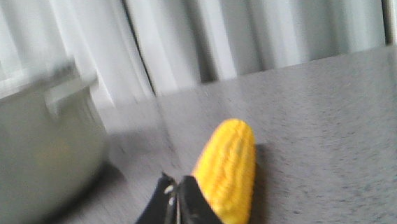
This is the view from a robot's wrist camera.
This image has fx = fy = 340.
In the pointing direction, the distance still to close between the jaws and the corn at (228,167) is 13 centimetres.
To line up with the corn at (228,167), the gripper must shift right.
